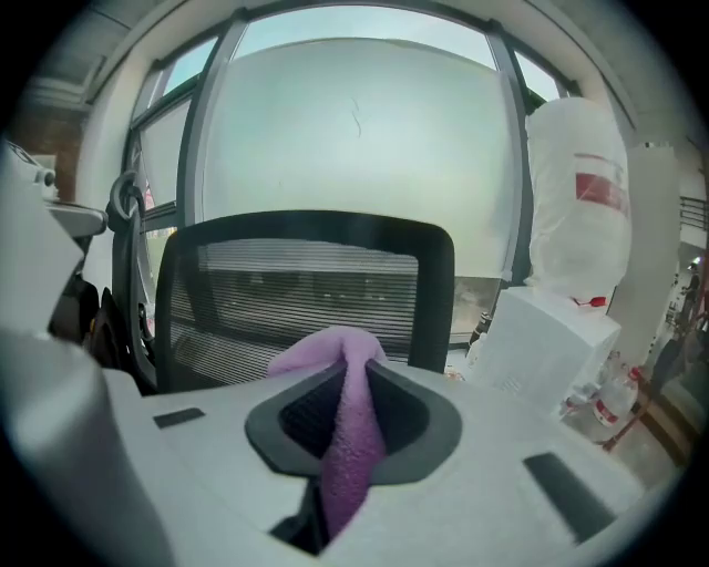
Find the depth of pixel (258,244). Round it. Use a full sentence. From the lens, pixel (258,244) is about 9 inches away.
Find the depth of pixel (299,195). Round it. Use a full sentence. From the lens, pixel (299,195) is about 26 inches away.
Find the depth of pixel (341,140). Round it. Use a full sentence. From the lens, pixel (341,140) is about 23 inches away.
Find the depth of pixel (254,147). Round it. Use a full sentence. From the lens, pixel (254,147) is about 23 inches away.
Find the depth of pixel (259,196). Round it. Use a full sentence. From the lens, pixel (259,196) is about 26 inches away.
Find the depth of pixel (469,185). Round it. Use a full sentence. From the lens, pixel (469,185) is about 24 inches away.
